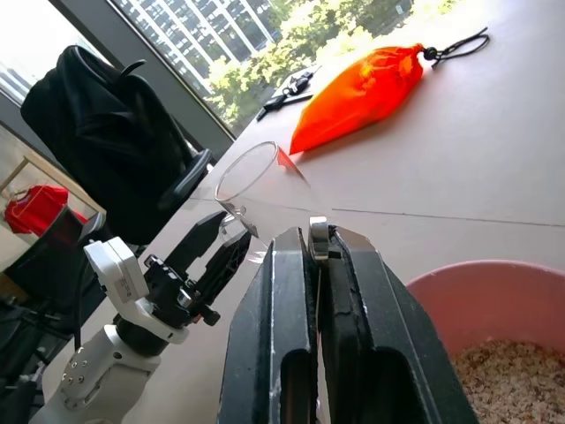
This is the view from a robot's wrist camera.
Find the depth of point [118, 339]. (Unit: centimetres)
26.5cm

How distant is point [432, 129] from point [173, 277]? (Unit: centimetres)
31.3cm

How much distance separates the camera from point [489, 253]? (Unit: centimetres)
23.9cm

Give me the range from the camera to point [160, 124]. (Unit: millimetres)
911mm

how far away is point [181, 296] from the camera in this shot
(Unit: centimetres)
27.2cm

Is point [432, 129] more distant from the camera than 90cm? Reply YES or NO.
NO

